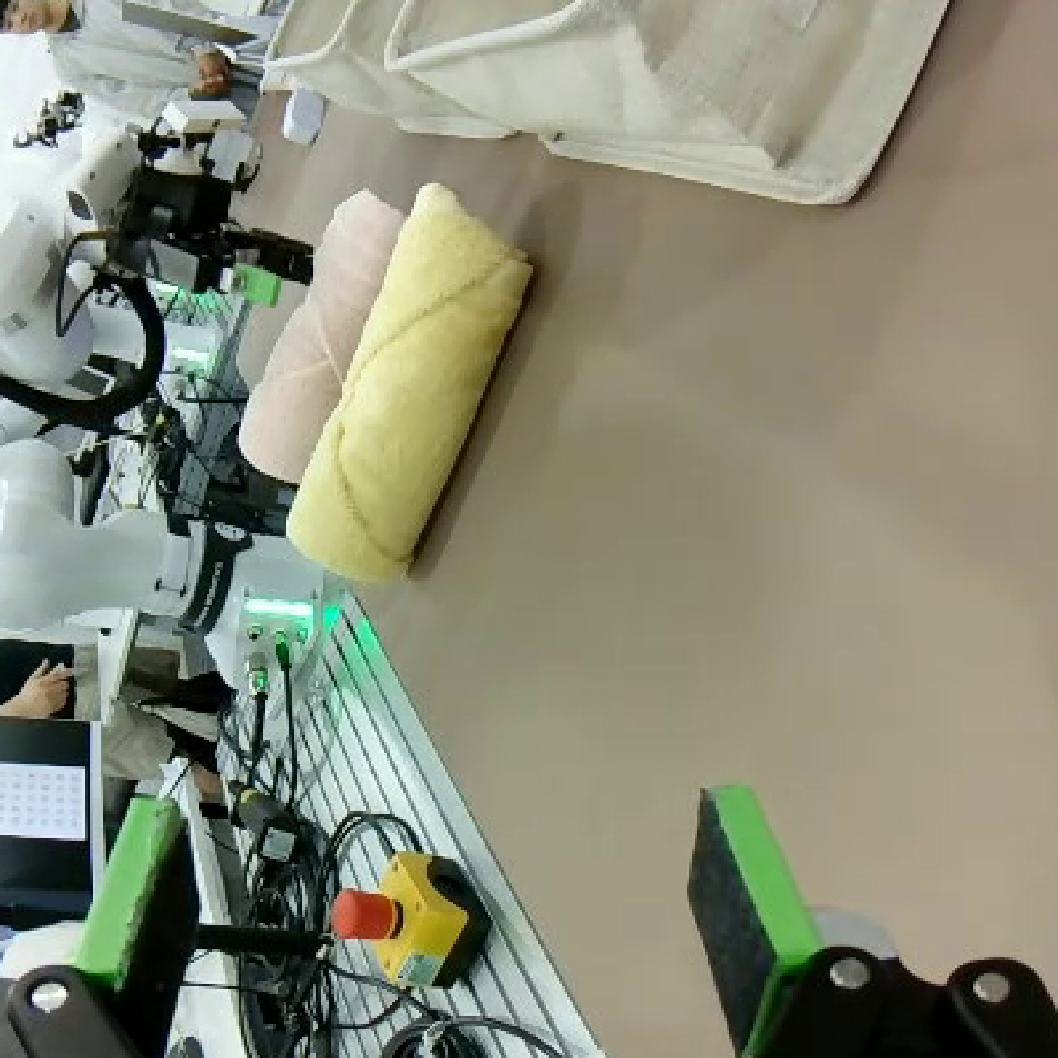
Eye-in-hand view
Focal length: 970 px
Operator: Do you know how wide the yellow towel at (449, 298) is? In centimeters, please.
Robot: approx. 7.2 cm
